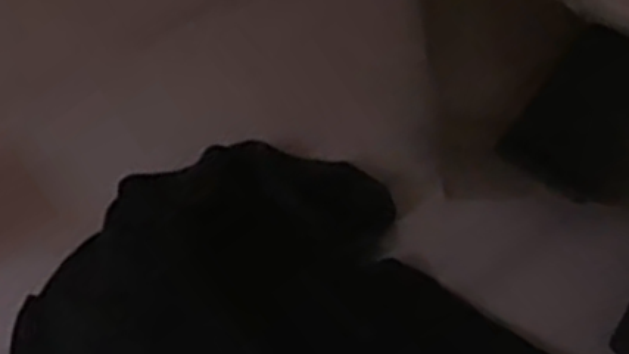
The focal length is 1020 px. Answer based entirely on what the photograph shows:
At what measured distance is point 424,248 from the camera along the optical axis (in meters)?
0.816

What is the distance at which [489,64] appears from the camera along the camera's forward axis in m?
0.883

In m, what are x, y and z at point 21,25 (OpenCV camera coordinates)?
(-0.260, -0.134, 0.894)

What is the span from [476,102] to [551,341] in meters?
0.208

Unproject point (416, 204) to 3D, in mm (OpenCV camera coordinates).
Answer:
(81, 23, 834)

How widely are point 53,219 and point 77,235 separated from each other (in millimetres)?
24

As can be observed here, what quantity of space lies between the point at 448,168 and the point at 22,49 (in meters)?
0.381

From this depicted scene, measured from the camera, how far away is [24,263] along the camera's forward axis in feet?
2.781

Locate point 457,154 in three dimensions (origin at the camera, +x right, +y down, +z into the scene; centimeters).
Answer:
(11.4, -1.8, 84.2)

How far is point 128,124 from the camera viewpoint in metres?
0.897

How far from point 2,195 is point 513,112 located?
1.401ft

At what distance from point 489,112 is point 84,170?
1.116ft

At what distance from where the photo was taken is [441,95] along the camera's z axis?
2.913ft

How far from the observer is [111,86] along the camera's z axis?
0.906m

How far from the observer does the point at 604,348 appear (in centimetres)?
76.3

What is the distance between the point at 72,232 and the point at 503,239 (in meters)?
0.356

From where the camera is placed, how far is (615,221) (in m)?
0.820

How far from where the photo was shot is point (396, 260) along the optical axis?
78.2 centimetres
